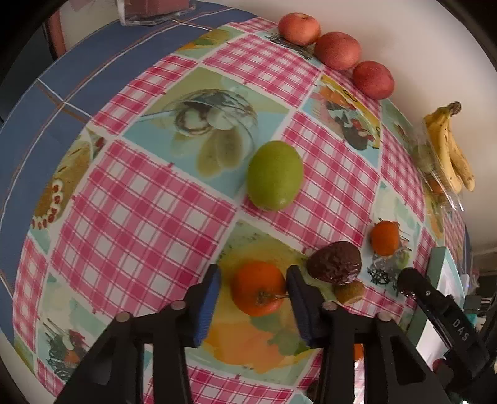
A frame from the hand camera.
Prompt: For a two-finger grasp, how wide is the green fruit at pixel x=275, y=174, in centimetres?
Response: 3.7 cm

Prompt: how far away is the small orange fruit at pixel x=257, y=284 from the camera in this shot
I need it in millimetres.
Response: 104 mm

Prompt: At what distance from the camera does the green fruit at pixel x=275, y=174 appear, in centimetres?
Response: 11.3 cm

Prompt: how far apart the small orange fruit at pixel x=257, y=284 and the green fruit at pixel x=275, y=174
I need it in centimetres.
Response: 6.5 cm

